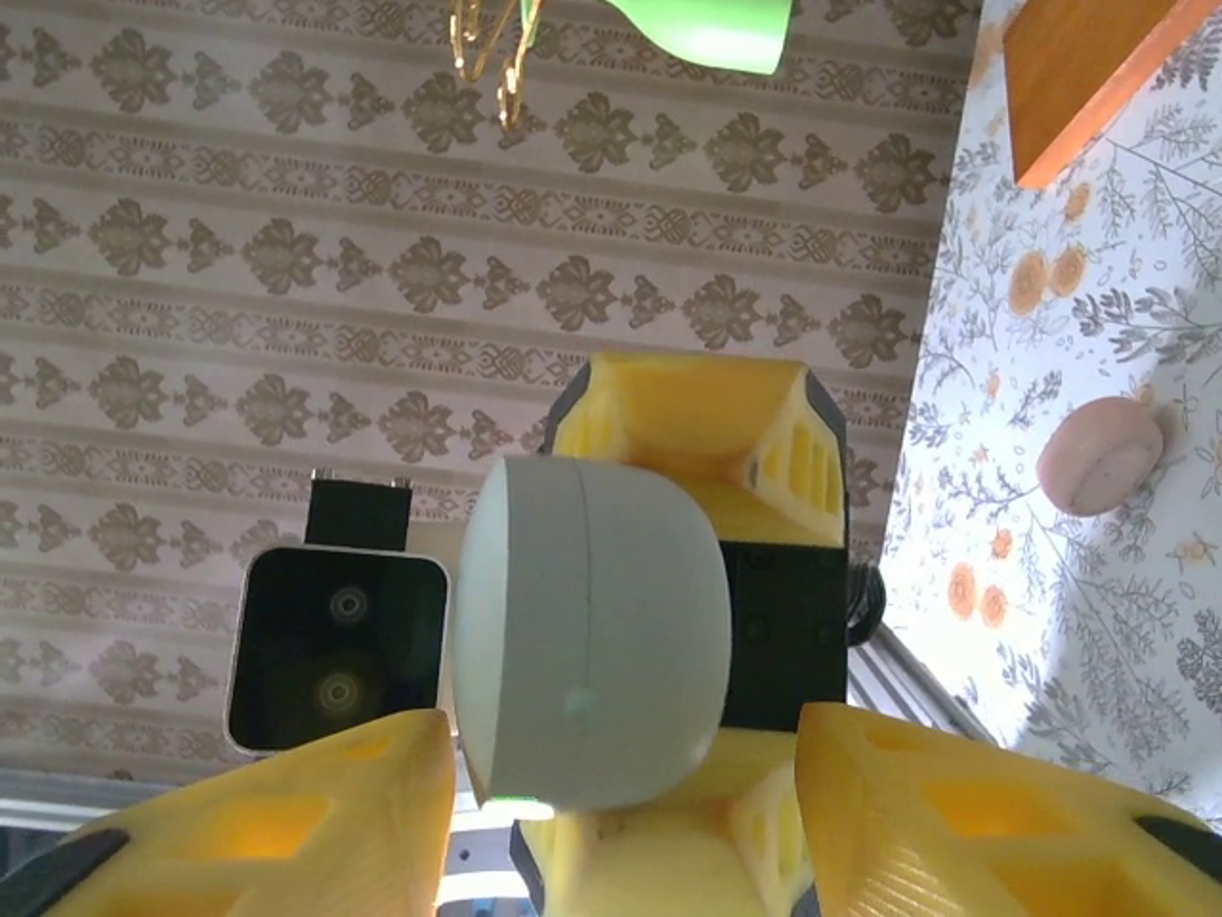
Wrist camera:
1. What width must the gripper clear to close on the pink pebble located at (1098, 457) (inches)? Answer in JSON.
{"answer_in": 2.3}
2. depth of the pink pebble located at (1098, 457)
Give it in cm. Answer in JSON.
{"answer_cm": 33.0}
